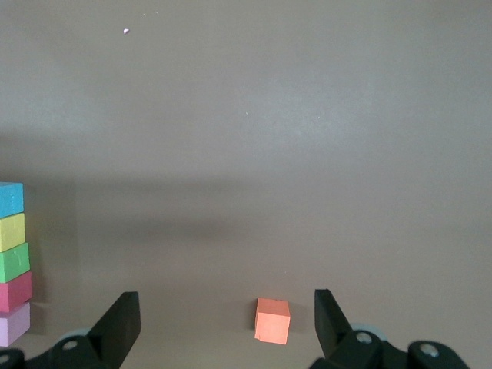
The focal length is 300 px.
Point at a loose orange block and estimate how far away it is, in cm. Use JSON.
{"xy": [272, 319], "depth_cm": 56.5}
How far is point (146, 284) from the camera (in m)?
0.619
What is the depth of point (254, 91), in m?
0.558
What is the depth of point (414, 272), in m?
0.602
